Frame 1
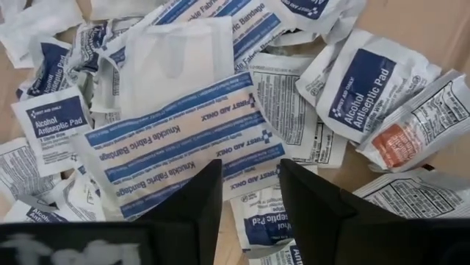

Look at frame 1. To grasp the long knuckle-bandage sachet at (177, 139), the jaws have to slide left.
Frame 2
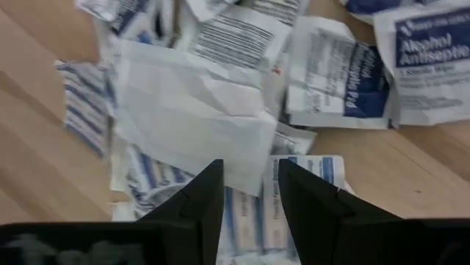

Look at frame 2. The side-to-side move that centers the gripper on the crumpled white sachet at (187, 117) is 3.5 centimetres to the left.
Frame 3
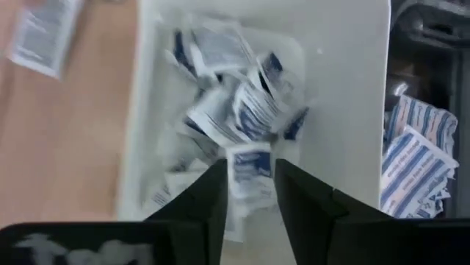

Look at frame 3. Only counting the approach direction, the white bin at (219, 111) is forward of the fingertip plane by 4.7 centimetres.
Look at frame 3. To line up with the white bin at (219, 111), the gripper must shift left.
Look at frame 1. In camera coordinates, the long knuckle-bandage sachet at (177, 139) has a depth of 11.0 centimetres.
